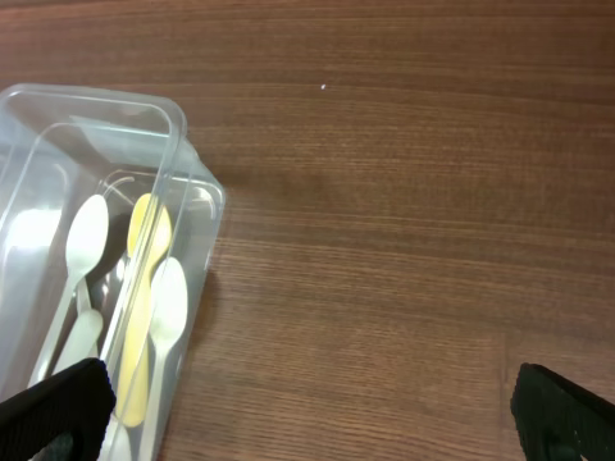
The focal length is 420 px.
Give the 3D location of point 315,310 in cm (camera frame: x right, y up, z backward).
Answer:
(0.6, -5.4, -28.0)

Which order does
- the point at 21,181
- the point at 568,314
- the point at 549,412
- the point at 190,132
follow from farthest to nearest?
the point at 190,132
the point at 21,181
the point at 568,314
the point at 549,412

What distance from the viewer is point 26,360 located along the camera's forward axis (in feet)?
0.998

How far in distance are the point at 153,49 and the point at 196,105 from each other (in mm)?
80

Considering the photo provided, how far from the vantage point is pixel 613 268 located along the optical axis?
0.841 feet

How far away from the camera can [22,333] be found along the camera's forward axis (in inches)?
12.20

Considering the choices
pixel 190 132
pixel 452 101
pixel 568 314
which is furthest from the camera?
pixel 190 132

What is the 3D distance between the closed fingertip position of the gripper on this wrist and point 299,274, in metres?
0.195

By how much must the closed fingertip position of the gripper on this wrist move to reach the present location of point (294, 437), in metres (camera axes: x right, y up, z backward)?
(-0.009, -0.095, -0.165)

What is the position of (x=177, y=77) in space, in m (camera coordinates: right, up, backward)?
(-0.112, 0.132, -0.358)

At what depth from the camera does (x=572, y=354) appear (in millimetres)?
247

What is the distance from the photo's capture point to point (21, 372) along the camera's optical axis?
0.993 feet

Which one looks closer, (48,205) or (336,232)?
(336,232)

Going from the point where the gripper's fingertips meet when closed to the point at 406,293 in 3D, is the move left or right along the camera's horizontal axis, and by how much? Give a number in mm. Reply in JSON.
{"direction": "right", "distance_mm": 65}

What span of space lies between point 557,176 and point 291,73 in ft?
0.701

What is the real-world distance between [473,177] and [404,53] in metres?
0.117

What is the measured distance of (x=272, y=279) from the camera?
29.1 centimetres

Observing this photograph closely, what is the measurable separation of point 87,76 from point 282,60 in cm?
18.2

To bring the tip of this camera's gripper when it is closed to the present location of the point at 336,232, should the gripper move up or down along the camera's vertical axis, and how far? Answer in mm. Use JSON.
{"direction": "up", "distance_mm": 33}

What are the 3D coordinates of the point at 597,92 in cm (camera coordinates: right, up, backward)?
(20.7, 9.8, -29.1)

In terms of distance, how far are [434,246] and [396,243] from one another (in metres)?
0.025

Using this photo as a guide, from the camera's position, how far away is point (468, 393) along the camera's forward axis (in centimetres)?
25.0

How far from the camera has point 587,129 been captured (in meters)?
0.285

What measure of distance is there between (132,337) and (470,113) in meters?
0.287

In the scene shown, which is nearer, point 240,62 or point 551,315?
point 551,315

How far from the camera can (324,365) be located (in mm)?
269
